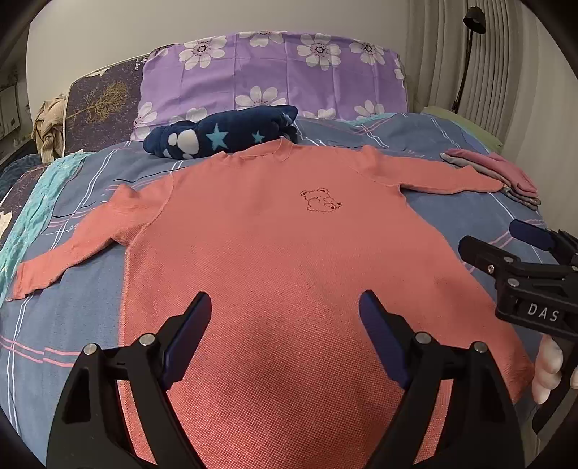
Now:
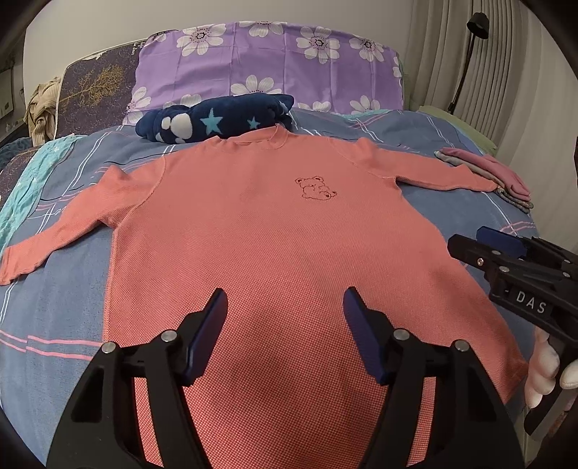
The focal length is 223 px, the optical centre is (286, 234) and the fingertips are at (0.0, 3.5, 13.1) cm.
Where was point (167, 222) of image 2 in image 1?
[177, 239]
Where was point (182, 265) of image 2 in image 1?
[192, 281]
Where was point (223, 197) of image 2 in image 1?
[231, 213]
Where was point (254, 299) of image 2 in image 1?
[261, 310]
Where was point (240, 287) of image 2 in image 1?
[247, 299]
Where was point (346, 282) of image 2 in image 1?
[352, 293]
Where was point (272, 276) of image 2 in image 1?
[278, 289]
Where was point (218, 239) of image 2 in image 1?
[226, 254]
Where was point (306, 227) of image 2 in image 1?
[311, 240]
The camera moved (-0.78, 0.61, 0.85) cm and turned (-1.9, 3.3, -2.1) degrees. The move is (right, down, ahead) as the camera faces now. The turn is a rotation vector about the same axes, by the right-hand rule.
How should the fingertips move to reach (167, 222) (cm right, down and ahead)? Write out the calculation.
Match in image 1: (177, 239)
Lens distortion: too large to triangulate
Depth ≈ 22.3 cm
Right of the camera ≈ -13.3 cm
Down from the camera ≈ -1.4 cm
Offset = (right, down, depth) − fingertips = (-13.3, -1.4, 22.3) − (0.0, 3.5, 13.1) = (-13.3, -4.9, 9.2) cm
Would closing now pinch that exact spot? no
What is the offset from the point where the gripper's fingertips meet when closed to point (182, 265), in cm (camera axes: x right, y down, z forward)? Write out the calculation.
Match in image 1: (192, 281)
Lens distortion: small
With the camera's turn undone = (192, 281) rotated by (1.9, -3.3, 2.1) degrees = (176, 271)
Shift in x = 176 − 182 = -6 px, too small to triangulate
Depth ≈ 18.6 cm
Right of the camera ≈ -9.5 cm
Down from the camera ≈ 2.8 cm
Offset = (right, down, depth) − fingertips = (-9.5, 2.8, 18.6) − (0.0, 3.5, 13.1) = (-9.5, -0.7, 5.5) cm
Would closing now pinch that exact spot? no
